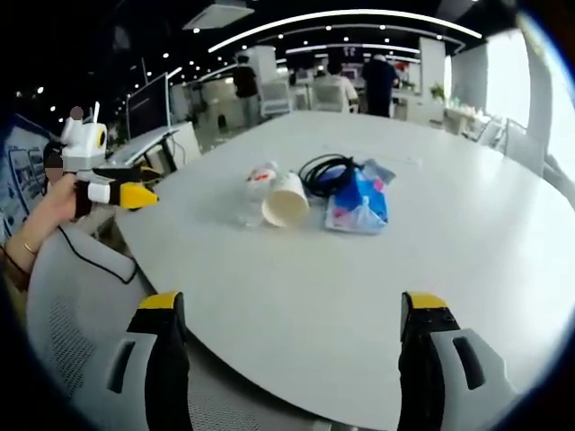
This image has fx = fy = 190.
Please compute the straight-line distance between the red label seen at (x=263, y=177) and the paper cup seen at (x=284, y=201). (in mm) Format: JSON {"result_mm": 83}
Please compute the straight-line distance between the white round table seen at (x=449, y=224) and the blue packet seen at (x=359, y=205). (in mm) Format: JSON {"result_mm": 193}
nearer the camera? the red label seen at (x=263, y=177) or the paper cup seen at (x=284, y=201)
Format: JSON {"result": "paper cup"}
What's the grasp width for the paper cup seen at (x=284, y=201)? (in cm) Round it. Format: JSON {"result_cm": 7}
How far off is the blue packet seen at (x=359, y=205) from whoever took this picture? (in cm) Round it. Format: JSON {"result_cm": 26}
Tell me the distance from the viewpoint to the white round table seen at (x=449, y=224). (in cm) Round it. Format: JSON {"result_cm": 26}
